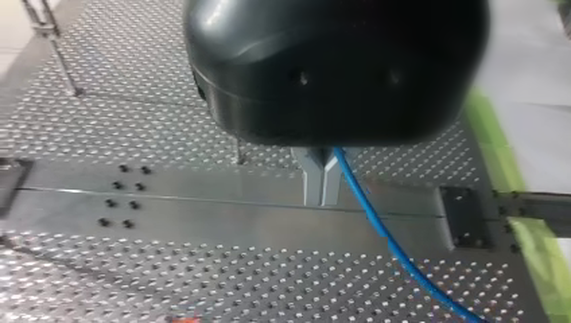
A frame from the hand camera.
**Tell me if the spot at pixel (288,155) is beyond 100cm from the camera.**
No

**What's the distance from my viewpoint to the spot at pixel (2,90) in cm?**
About 66.5cm

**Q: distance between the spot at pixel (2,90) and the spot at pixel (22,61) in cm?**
About 7.9cm

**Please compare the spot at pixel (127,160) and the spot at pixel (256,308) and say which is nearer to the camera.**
The spot at pixel (256,308)

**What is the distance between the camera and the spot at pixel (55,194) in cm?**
About 54.5cm

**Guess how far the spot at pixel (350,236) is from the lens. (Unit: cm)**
About 53.0cm

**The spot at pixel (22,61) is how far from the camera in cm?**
About 71.5cm

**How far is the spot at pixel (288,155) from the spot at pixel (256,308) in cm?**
About 23.7cm

